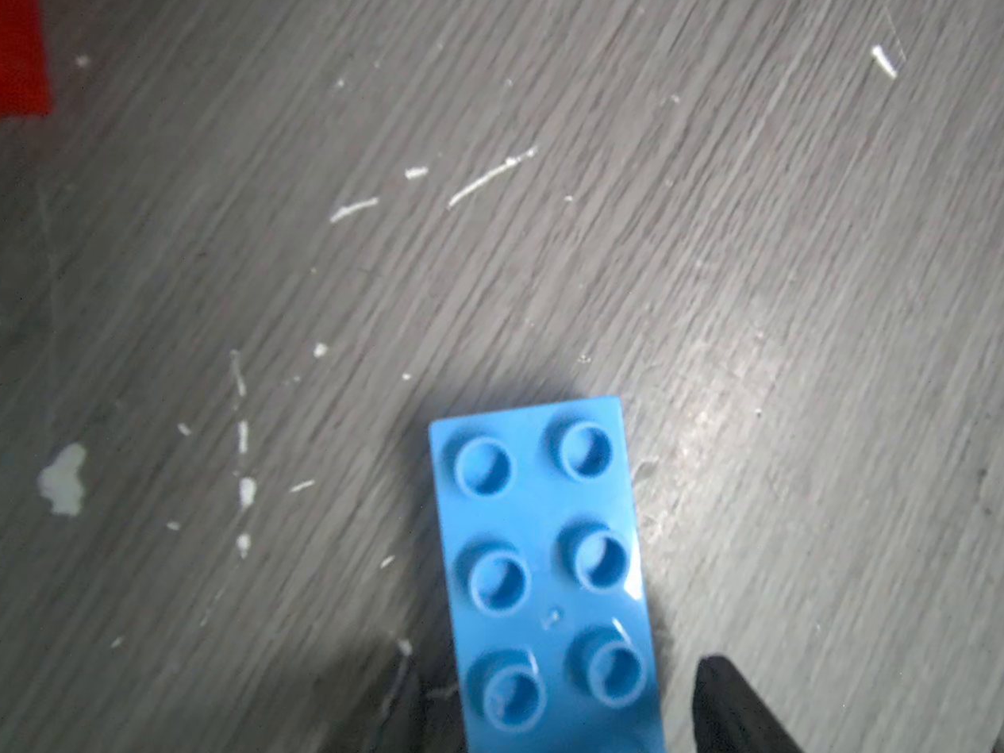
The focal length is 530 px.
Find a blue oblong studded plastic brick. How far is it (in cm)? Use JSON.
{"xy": [532, 470], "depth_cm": 8.4}
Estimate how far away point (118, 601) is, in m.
0.088
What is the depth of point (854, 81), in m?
0.124
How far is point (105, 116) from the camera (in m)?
0.093
